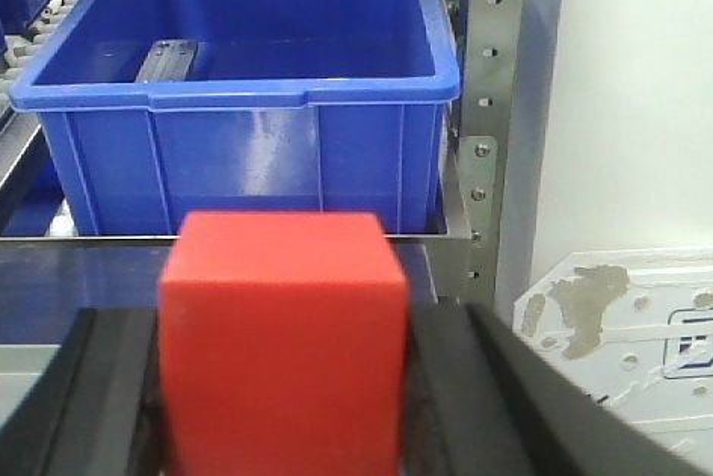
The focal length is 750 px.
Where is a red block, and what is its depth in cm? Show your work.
Position in the image: (284, 304)
Edge pixels: (160, 354), (402, 354)
Apparent size = 402 − 160 = 242 px
Real size ≈ 3.2 cm
Distance from the camera = focal length × real size ÷ apparent size = 750 × 3.2 ÷ 242 = 9.9 cm
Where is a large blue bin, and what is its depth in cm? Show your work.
Position in the image: (317, 89)
Edge pixels: (24, 74), (458, 71)
Apparent size = √((458 − 24)² + (74 − 71)²) = 434 px
Real size ≈ 34.3 cm
Distance from the camera = focal length × real size ÷ apparent size = 750 × 34.3 ÷ 434 = 59.3 cm
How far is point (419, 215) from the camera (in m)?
0.639
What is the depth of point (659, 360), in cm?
91.5
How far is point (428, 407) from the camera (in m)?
0.090
